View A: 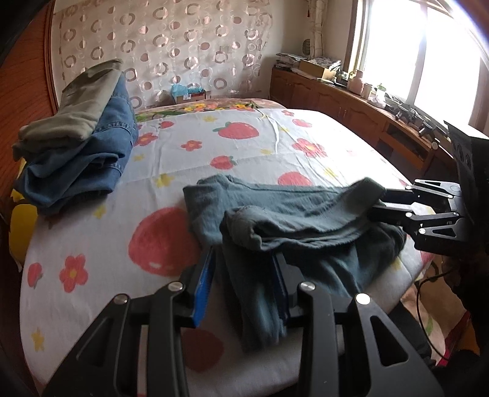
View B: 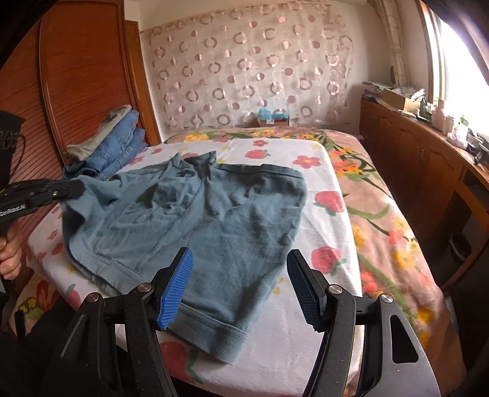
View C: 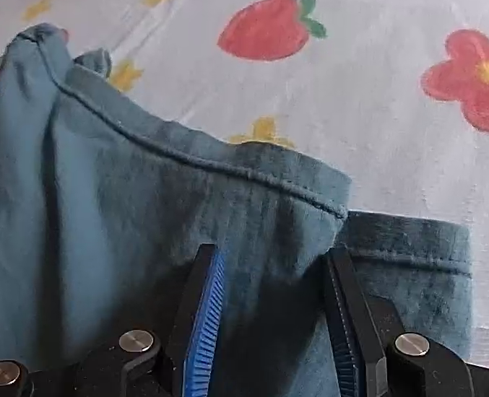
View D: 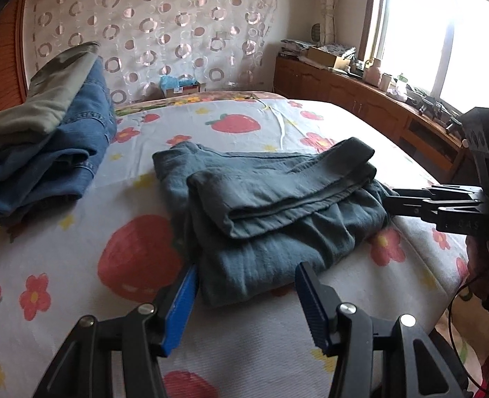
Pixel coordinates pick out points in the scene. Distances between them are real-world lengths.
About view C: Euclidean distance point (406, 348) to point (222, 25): 186 millimeters.
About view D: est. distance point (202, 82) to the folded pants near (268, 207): 2071 millimeters.
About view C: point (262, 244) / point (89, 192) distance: 72 millimeters.
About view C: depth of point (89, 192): 160 millimeters.
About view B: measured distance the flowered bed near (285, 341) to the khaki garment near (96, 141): 541 millimeters.
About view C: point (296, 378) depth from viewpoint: 114 millimeters.
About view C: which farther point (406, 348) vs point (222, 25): Point (222, 25).
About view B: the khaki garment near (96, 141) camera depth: 360 millimeters.
